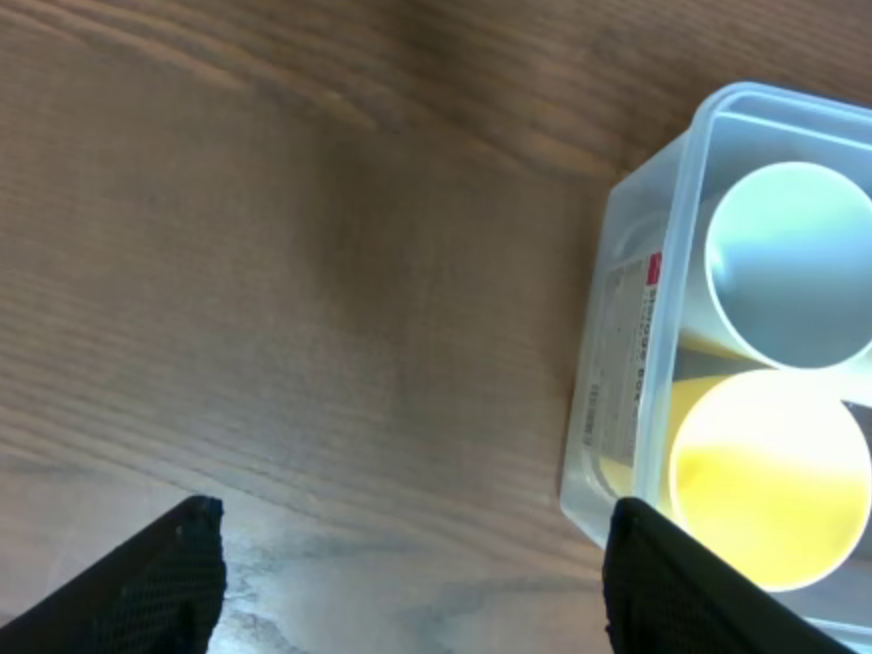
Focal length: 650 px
Given the gripper's current pointing direction, how far ahead of the fingertips is the yellow cup at x=771, y=481? Use mm. Number only.

118

Which way, and how far, should the hand shift sideways to be centered on the yellow cup at x=771, y=481? Use mm.

right by 138

